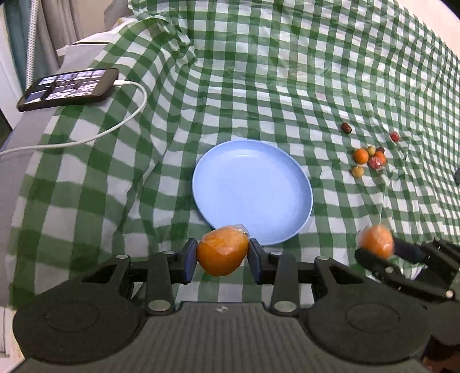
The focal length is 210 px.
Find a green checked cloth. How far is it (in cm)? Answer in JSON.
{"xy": [278, 73], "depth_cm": 53.7}
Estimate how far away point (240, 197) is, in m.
0.351
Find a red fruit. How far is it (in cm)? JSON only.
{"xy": [395, 136], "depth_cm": 49.6}
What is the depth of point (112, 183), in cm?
21.9
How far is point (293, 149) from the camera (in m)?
0.433
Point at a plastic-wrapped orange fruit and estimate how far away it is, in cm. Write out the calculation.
Location: (222, 249)
Endpoints: (216, 229), (232, 272)
Apparent size = √((232 - 216)² + (272 - 229)²) = 46 px
Real size ≈ 2.8 cm
Distance = focal length × real size / apparent size = 210 × 2.8 / 46 = 12.8 cm
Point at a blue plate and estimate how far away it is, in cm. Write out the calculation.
Location: (248, 183)
Endpoints: (194, 170), (311, 210)
Apparent size = √((311 - 194)² + (210 - 170)²) = 124 px
Real size ≈ 20.3 cm
Distance = focal length × real size / apparent size = 210 × 20.3 / 124 = 34.4 cm
